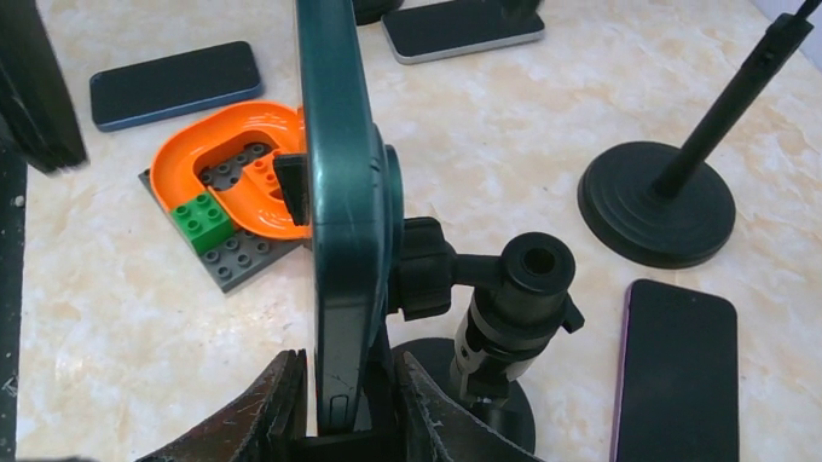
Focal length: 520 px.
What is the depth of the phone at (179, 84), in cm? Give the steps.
Real size ≈ 14.5 cm
Endpoints: (92, 105), (256, 67)
Size in the image = √((256 − 92)² + (105 − 67)²) = 168 px
Distance from the camera = focal length × real size / size in the image = 520 × 14.5 / 168 = 44.9 cm
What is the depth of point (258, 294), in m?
0.37
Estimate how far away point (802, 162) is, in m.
0.42
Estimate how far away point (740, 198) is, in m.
0.41
